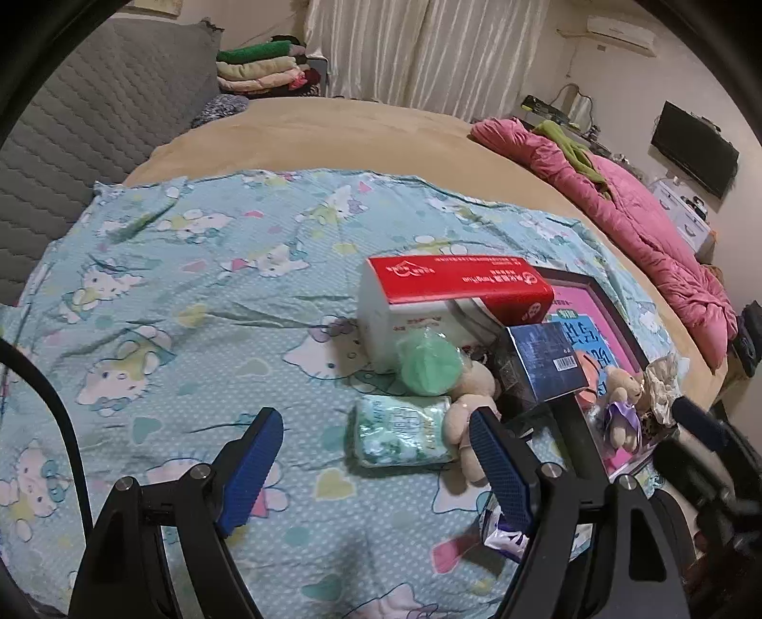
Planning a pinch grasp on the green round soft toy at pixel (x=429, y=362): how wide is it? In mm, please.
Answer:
around 52mm
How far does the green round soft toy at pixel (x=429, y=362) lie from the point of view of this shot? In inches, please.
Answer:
around 8.2in
